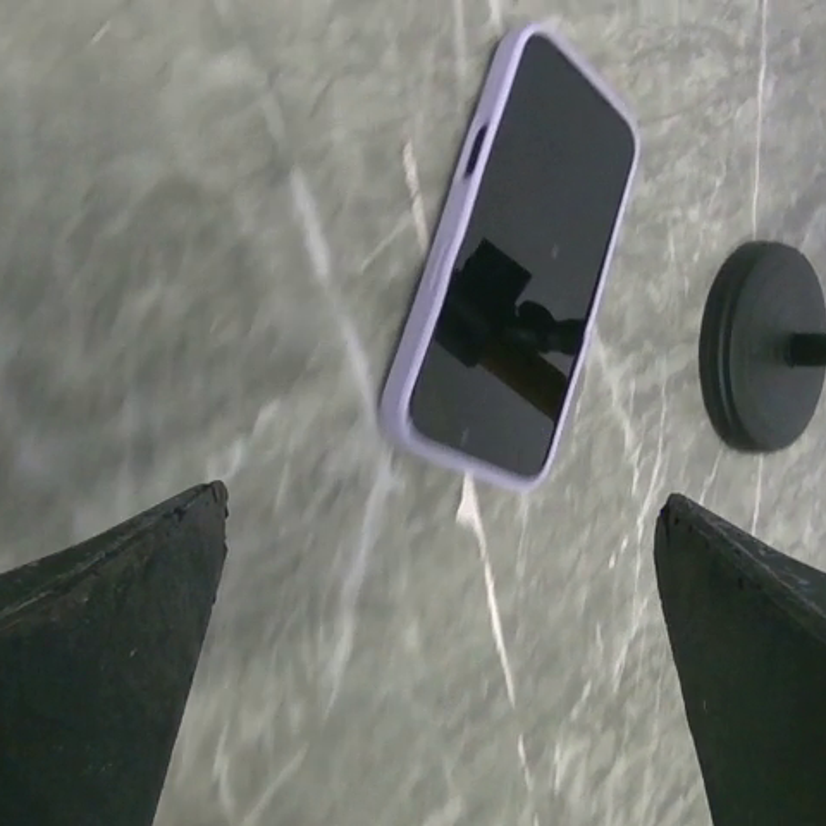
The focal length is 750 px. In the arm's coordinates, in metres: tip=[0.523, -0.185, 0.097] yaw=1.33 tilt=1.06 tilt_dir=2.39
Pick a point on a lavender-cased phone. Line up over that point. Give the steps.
Lavender-cased phone: pixel (511, 258)
Where the gripper would land: (260, 472)
Error right in the picture ≈ 0.083 m
Error up in the picture ≈ 0.069 m
Picture right, in the arm's axes = (cos(yaw), sin(yaw)) = (cos(1.33), sin(1.33)) = (0.238, 0.971)
Picture up, in the arm's axes = (-sin(yaw), cos(yaw)) = (-0.971, 0.238)
Move = error right · picture right + error up · picture up = 0.083 · (0.238, 0.971) + 0.069 · (-0.971, 0.238) = (-0.047, 0.097) m
Goal = tip + move = (0.523, -0.185) + (-0.047, 0.097) = (0.476, -0.088) m
Distance to move = √((-0.047)² + 0.097²) = 0.108 m
Lined up before moving (within 0.02 m)? 0.108 ≥ 0.02, so no
